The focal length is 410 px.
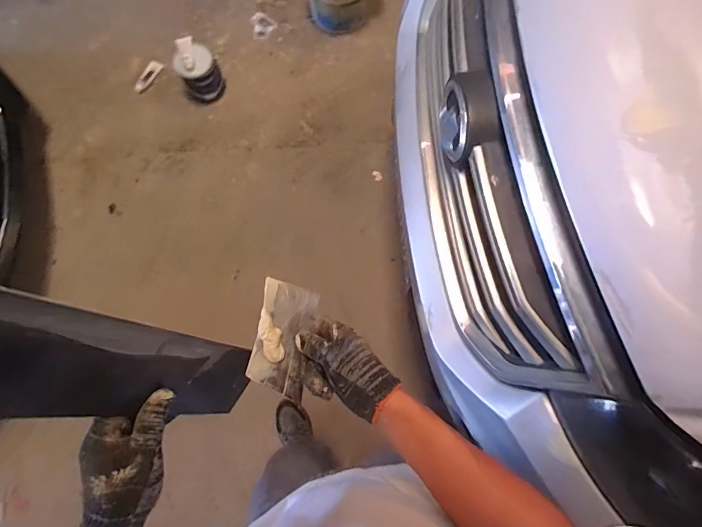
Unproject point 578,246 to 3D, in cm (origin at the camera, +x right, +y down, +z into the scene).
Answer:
(30.2, -2.3, 54.8)

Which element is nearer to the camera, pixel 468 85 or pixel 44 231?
pixel 468 85

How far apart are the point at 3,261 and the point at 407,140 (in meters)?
1.107

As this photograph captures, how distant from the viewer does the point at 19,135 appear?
1.308 metres

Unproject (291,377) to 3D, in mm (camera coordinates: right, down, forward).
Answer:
(-66, 128, 462)

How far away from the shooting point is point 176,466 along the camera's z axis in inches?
45.54

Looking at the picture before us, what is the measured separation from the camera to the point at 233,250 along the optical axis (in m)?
1.457

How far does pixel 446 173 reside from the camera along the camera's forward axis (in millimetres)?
776

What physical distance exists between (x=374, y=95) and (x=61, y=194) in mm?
1196

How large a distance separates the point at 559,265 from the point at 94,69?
1705 mm

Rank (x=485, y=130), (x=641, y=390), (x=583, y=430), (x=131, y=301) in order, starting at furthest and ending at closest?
(x=131, y=301), (x=485, y=130), (x=583, y=430), (x=641, y=390)

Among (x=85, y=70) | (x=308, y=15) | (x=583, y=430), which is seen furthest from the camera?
(x=308, y=15)

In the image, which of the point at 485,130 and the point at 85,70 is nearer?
the point at 485,130

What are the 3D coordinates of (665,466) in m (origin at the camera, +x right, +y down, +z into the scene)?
(0.420, 0.272, 0.551)

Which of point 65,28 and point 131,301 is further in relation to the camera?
point 65,28

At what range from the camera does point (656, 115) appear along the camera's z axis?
0.498 metres

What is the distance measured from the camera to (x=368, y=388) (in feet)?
1.437

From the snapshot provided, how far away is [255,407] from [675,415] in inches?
42.41

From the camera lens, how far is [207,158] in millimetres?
1588

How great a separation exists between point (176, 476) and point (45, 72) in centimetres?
145.2

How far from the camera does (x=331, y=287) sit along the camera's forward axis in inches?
58.42

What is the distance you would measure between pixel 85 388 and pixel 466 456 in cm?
120.6

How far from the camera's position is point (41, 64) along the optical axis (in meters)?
1.477
